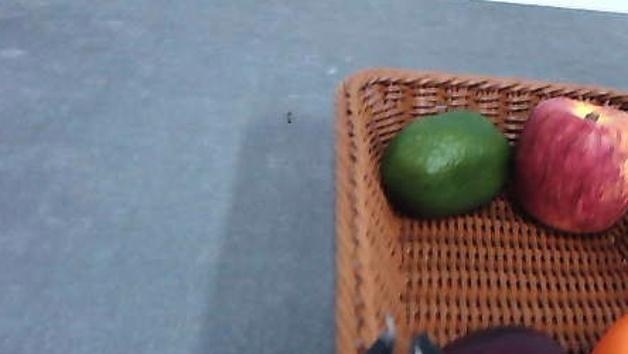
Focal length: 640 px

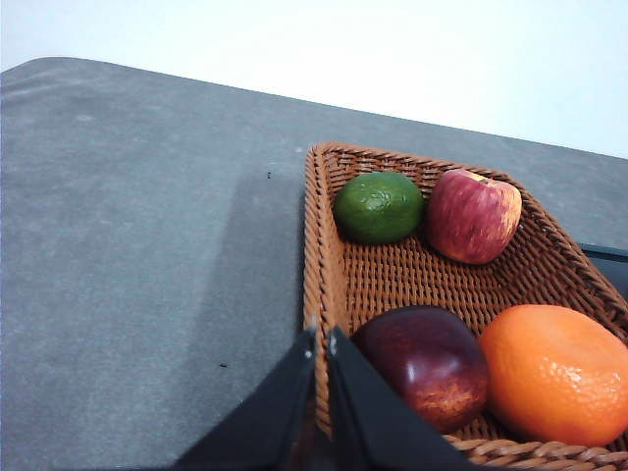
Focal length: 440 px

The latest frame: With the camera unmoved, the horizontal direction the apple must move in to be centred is left.
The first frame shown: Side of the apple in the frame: right.
